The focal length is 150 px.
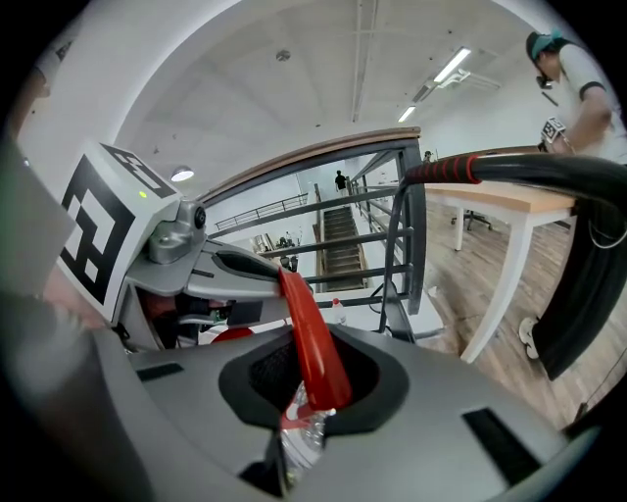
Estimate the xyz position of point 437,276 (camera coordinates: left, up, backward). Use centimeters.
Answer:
(-109.2, -21.5, -110.8)

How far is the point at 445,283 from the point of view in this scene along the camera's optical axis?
99.1cm

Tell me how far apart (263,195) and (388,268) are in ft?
25.201

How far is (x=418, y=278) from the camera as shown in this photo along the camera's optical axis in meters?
0.649

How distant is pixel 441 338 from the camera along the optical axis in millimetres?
630

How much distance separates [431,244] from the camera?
1.638 meters

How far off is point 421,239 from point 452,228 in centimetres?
215.2

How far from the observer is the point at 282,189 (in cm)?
683.5

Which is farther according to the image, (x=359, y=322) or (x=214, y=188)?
(x=359, y=322)

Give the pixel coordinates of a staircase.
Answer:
(342, 263)

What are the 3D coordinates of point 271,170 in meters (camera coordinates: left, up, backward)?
(0.186, 0.346, -0.563)

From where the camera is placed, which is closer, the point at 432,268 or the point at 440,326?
the point at 440,326

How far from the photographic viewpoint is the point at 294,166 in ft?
1.808

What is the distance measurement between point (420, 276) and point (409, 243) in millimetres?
171

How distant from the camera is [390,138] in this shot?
1.444 ft

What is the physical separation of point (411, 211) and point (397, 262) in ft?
1.999

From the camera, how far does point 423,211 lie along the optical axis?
531 mm

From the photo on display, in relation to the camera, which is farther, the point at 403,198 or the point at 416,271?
the point at 416,271
